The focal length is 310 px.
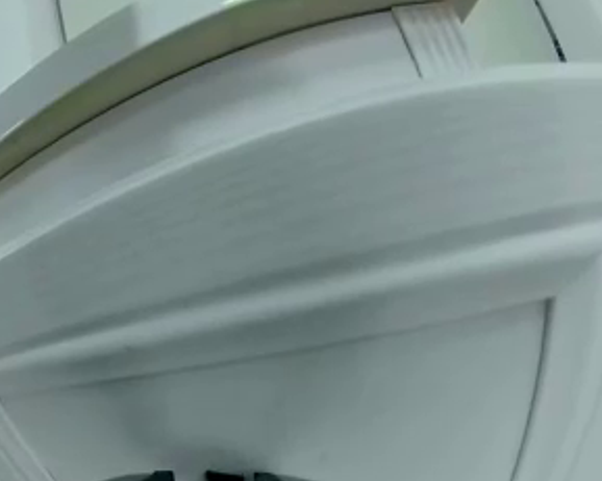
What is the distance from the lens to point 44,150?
0.221 metres

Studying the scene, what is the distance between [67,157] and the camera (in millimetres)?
220

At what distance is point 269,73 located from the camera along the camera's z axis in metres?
0.218

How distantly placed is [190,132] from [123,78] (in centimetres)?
6.4

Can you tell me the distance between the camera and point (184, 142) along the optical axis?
0.218m

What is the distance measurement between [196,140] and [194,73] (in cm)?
5.2

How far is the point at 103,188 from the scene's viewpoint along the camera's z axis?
8.61 inches

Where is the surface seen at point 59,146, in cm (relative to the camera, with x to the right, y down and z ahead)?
(-19.5, -9.1, 22.0)

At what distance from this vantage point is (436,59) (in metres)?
0.213

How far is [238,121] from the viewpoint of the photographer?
0.218 meters

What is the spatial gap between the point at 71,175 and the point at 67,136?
3.5cm

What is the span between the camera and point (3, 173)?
22.1 centimetres

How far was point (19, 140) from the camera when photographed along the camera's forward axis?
19.7cm

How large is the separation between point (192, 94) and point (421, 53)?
159 mm

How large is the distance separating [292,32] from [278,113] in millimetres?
63

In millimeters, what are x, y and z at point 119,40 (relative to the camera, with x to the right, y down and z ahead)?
(-109, -140, 179)

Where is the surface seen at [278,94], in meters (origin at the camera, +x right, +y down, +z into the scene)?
(-0.013, -0.100, 0.217)
